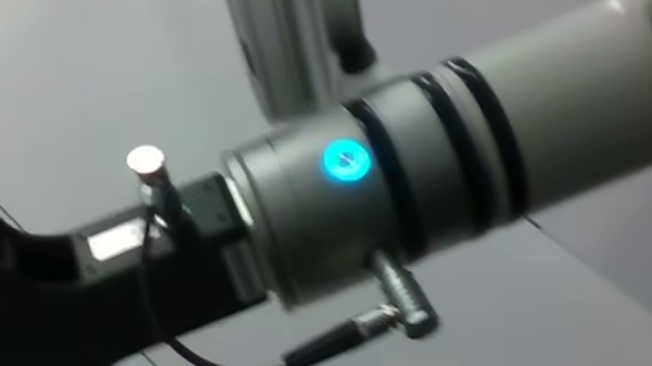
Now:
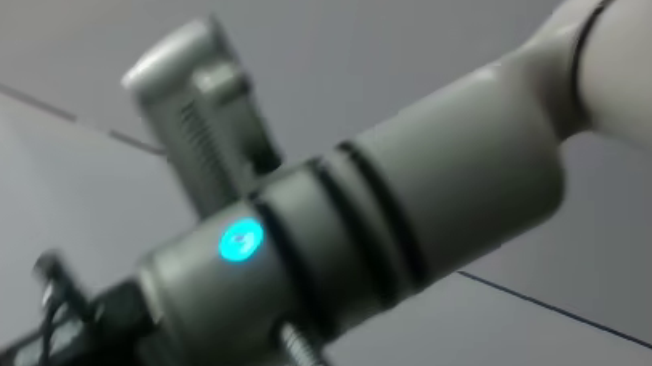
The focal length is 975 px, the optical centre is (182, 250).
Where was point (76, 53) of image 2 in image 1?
out of view
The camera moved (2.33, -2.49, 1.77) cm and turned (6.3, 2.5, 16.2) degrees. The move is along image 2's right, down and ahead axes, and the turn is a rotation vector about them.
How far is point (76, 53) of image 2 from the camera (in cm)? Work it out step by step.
Match in image 1: out of view, so can't triangulate
Depth by eye ~ 95.2 cm
